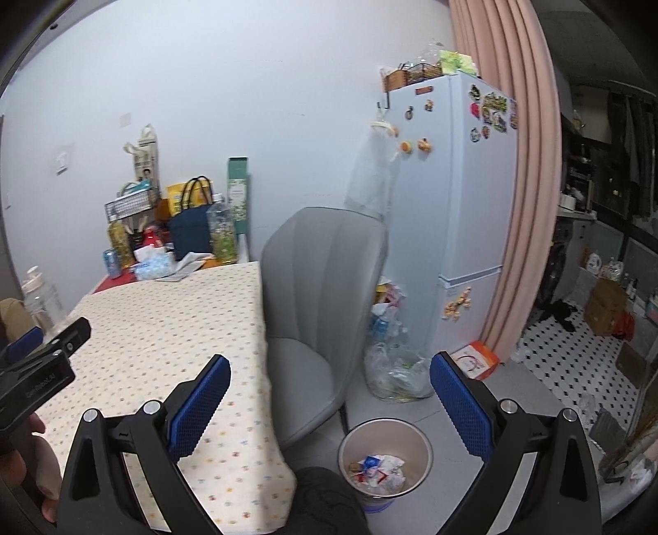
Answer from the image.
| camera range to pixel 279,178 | 44in |
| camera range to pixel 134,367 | 14in |
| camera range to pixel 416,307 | 47in |
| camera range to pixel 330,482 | 15in |
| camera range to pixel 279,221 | 48in |
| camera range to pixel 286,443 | 22in |
